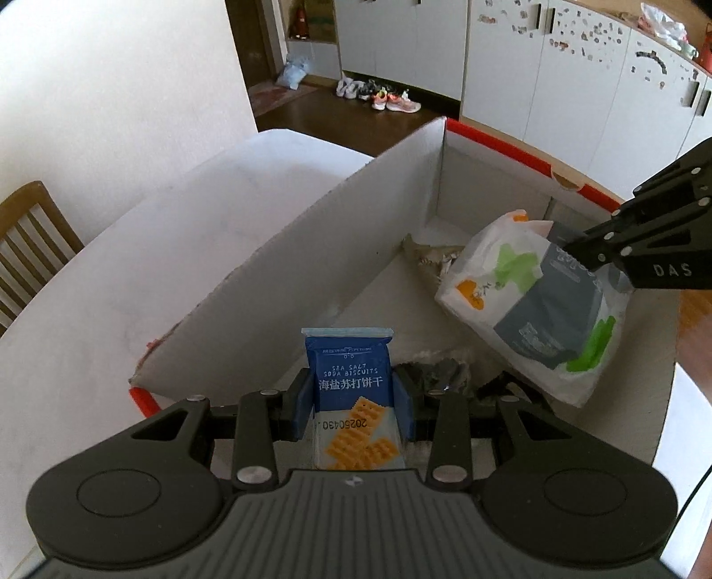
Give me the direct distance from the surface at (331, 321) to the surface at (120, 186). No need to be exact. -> About 974 millimeters.
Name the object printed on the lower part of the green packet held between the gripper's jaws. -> The packet is blue; it shows crackers.
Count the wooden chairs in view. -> There is one wooden chair in view.
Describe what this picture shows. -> A black gripper holds a small packaged snack over an open white box on a table, while another black robotic device at the right touches a white plastic package in the box, with cabinets and shoes in the background.
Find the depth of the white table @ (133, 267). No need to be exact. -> It's 322 millimeters away.
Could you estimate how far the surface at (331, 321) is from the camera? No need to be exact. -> 252 millimeters, roughly.
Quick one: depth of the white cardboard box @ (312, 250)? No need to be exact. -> The depth is 194 millimeters.
